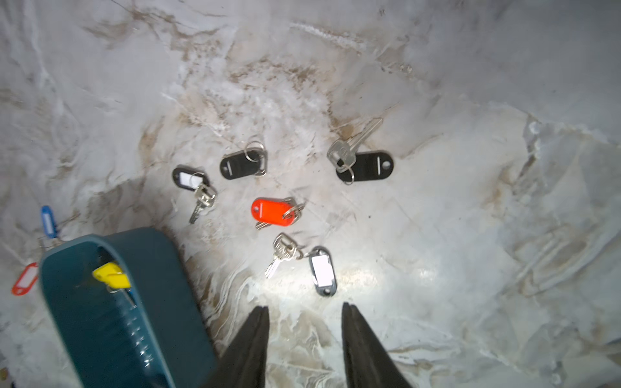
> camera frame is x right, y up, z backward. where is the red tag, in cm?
(-3.3, -1.7, -22.0)
